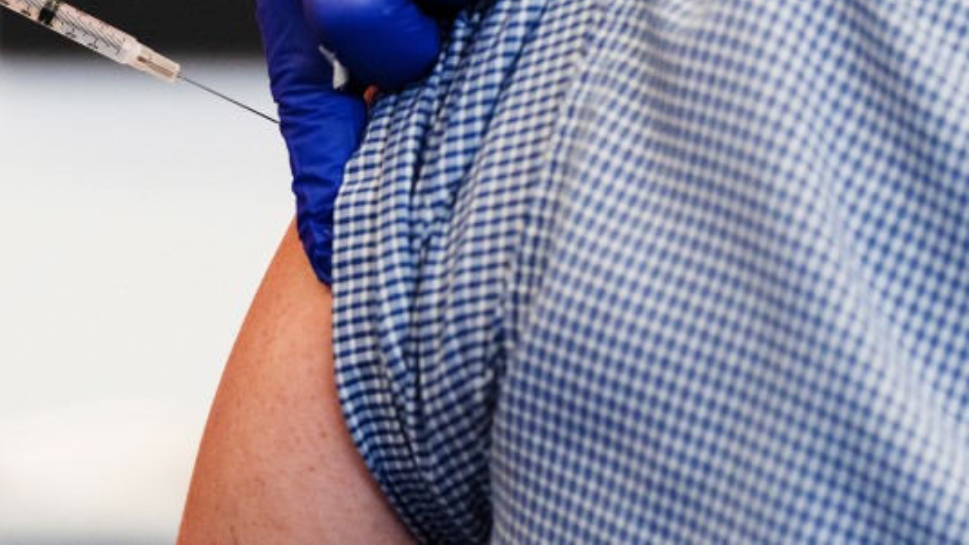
Query: What is the longest measurement of the syringe needle located at (227,98) in millimeters? Just the number.
Result: 22
Query: What is the depth value of the syringe needle located at (227,98) in millimeters? Just the number.
Result: 433
Query: Let me check the distance from the syringe needle located at (227,98) to the syringe located at (28,0). [millimeters] Just the number.
Result: 51
